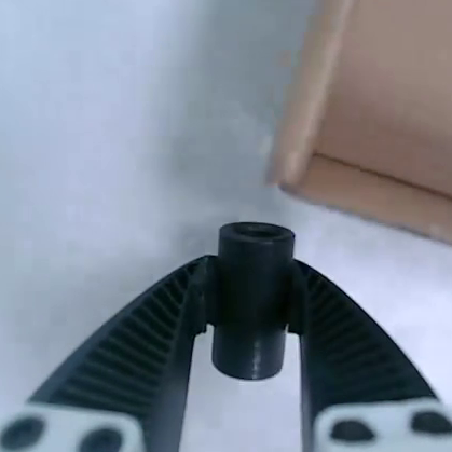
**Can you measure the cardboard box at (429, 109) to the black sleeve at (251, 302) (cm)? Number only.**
6.6

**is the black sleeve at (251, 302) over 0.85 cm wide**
Yes

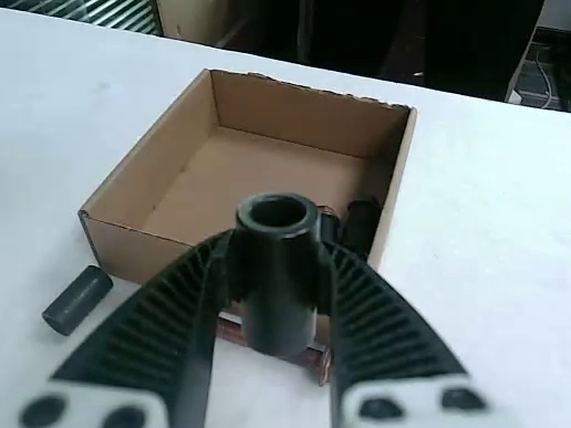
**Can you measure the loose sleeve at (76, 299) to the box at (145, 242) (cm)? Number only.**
4.6

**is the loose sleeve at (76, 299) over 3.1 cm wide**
No

